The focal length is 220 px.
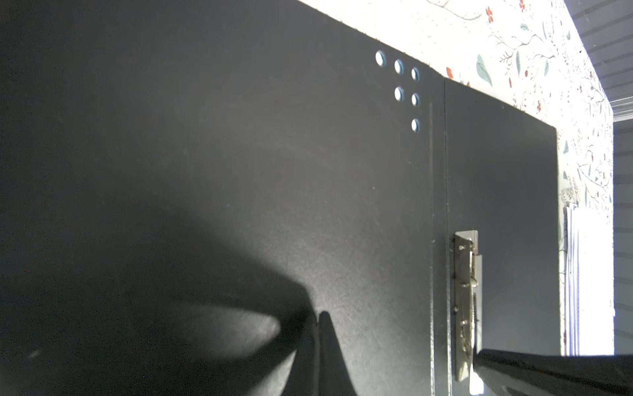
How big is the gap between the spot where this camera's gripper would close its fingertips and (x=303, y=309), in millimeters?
8

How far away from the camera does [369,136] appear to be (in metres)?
0.119

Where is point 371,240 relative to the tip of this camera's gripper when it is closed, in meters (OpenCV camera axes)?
(0.030, -0.030, 0.023)

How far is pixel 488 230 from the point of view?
0.182m

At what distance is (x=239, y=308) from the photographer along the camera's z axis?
0.083m

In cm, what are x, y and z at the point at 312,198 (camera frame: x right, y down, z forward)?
(-0.2, 0.0, 10.0)

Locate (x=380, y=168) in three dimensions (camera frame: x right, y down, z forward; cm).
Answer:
(3.5, -1.5, 12.2)

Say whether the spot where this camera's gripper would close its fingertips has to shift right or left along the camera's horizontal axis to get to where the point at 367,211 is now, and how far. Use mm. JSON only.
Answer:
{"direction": "right", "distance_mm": 28}

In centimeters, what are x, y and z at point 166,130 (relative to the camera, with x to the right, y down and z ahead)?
(-4.9, -2.1, 7.3)

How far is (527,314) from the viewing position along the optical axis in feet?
0.721

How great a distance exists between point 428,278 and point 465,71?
0.501 feet

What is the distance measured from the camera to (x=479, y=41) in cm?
19.0

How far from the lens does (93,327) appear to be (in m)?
0.063

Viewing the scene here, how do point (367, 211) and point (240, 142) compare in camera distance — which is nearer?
point (240, 142)

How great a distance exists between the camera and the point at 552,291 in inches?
10.33

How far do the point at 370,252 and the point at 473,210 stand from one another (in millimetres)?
110

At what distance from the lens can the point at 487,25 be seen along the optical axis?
0.197 metres

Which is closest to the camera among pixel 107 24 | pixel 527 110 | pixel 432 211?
pixel 107 24

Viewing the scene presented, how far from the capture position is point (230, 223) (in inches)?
3.24

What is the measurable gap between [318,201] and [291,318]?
0.158 ft

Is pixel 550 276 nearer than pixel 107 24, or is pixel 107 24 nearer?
pixel 107 24

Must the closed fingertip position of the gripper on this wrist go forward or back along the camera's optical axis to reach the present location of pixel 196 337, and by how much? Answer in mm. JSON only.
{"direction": "back", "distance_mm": 18}

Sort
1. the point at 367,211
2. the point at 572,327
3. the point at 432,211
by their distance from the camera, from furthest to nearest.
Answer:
the point at 572,327
the point at 432,211
the point at 367,211

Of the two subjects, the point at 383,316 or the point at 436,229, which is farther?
the point at 436,229

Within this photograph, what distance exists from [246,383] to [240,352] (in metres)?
0.012

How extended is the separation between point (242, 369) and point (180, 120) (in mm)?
87

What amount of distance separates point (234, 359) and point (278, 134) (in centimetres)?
8.2
